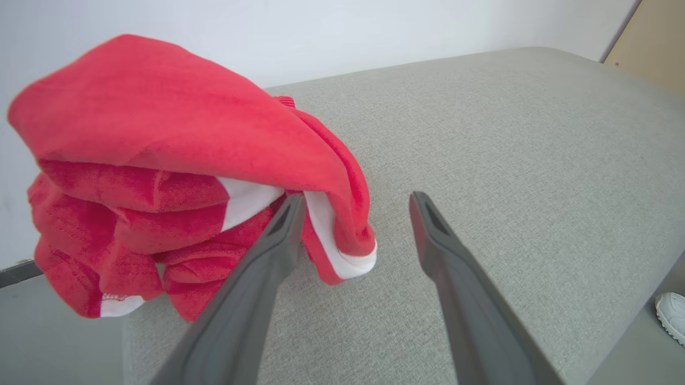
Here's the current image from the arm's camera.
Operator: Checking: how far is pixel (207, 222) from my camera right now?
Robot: Roughly 12.9 centimeters.
